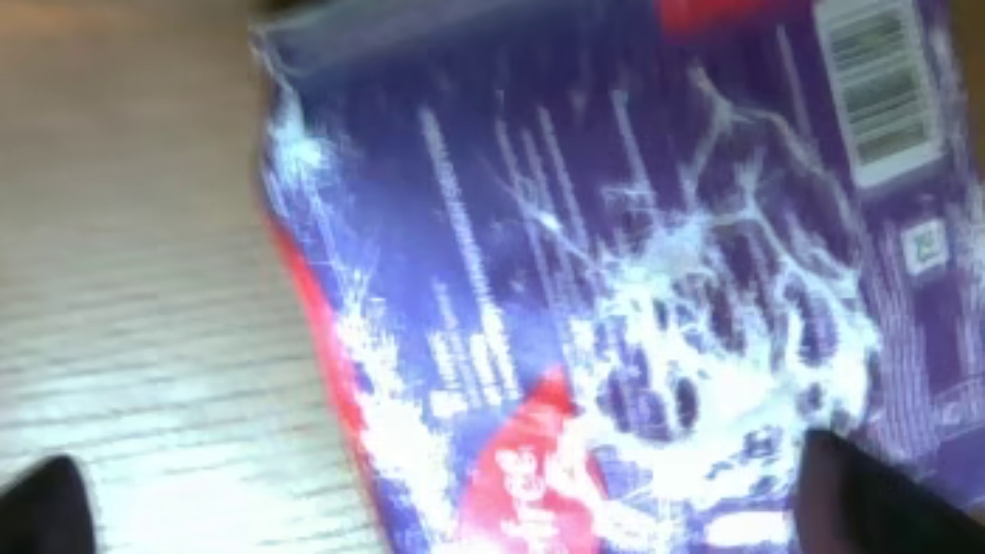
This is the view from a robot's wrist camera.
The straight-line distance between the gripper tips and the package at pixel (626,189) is 2.8 in.
